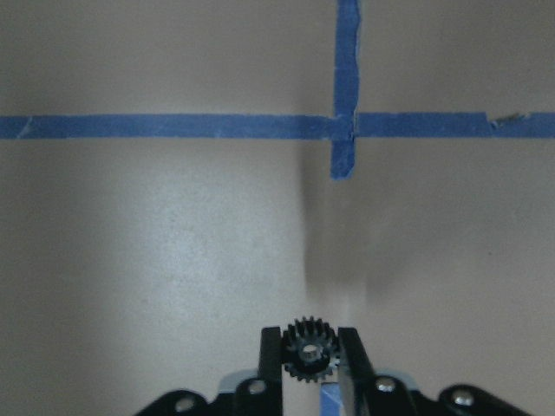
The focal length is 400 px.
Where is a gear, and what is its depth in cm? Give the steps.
Location: (309, 341)
Endpoints: (307, 319), (312, 380)
Apparent span = sqrt((312 - 307)**2 + (380 - 319)**2) = 61 px
True span ~ 2.3 cm
Depth = focal length * true span / apparent span = 400 * 2.3 / 61 = 15.1 cm
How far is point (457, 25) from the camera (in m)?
0.150
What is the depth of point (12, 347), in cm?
21.2
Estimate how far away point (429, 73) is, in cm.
15.6
